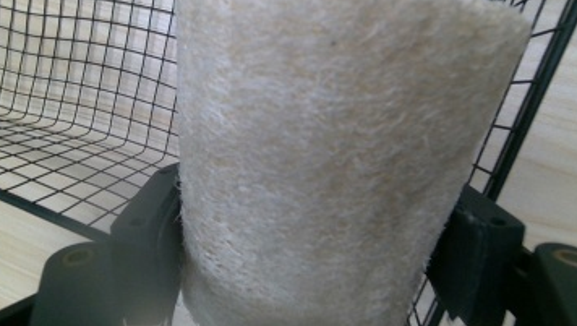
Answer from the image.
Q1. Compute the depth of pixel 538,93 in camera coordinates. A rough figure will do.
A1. The depth is 95mm.

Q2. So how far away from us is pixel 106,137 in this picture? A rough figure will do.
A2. Pixel 106,137 sits about 209mm away.

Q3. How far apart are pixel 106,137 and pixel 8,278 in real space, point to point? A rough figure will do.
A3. My estimate is 147mm.

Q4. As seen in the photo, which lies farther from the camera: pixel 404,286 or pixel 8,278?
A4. Pixel 8,278, it's more distant.

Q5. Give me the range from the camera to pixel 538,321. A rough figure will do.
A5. I'd say 66mm.

